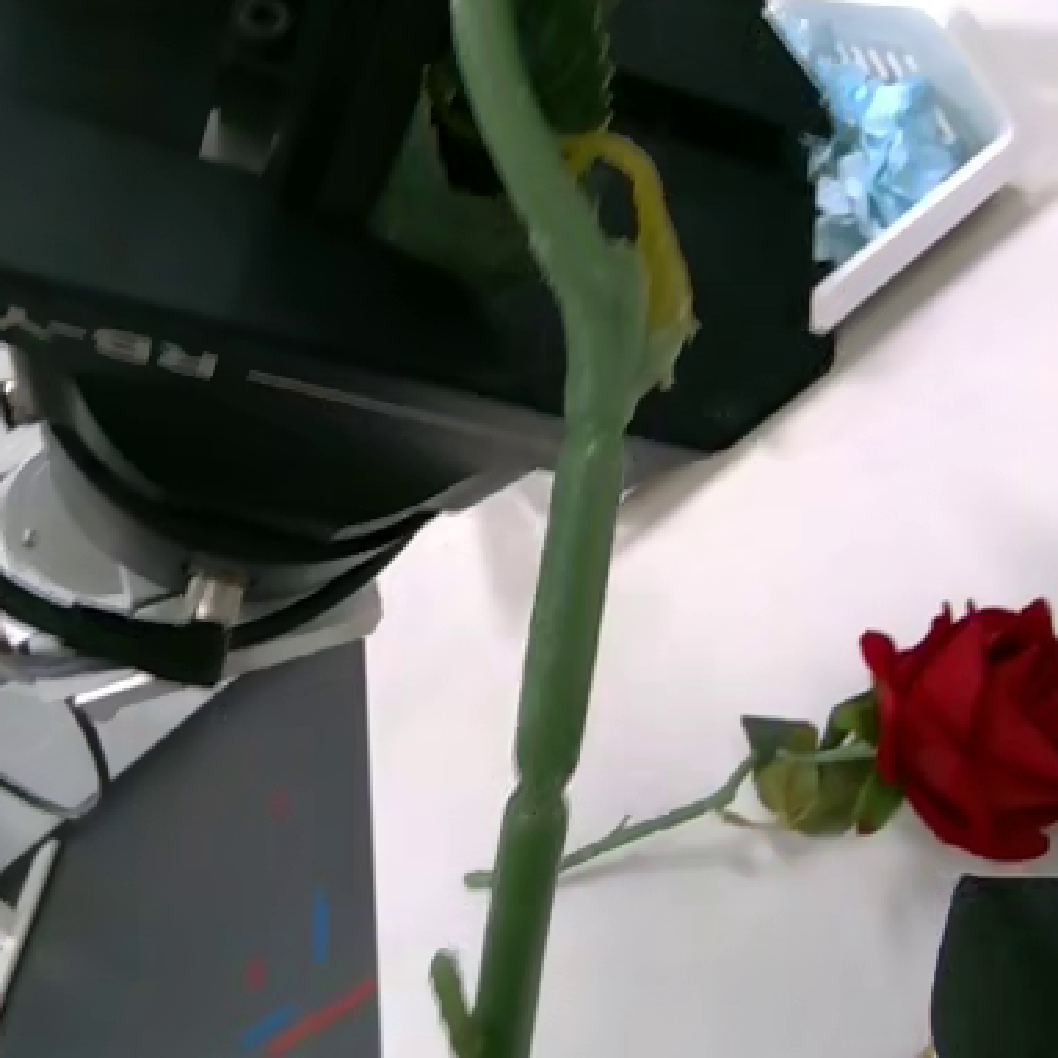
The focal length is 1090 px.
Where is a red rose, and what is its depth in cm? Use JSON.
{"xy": [993, 733], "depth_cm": 33.1}
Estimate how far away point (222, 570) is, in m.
0.18
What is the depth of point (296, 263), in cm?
11.6
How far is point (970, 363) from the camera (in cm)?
54.3
